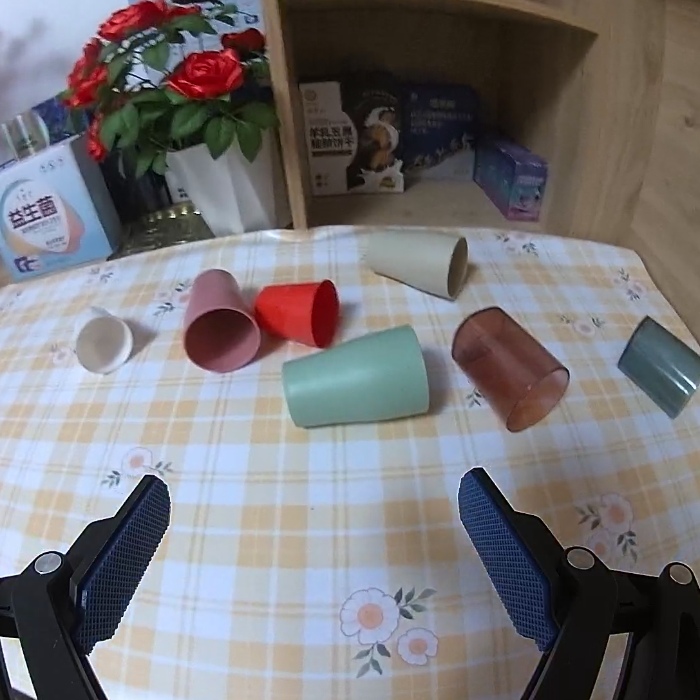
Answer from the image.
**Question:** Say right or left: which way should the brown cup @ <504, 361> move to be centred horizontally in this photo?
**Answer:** Left.

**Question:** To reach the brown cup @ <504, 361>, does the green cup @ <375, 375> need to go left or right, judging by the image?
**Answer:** Right.

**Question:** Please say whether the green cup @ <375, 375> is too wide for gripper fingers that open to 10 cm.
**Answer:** No.

